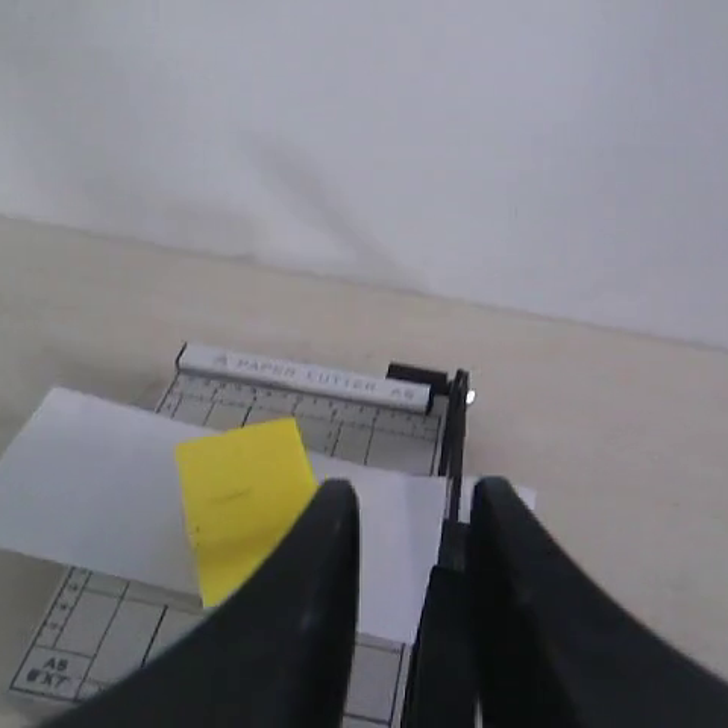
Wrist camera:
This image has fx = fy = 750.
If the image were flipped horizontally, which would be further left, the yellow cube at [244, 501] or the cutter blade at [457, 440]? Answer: the cutter blade
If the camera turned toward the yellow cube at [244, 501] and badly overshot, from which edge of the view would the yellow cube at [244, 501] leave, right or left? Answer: right
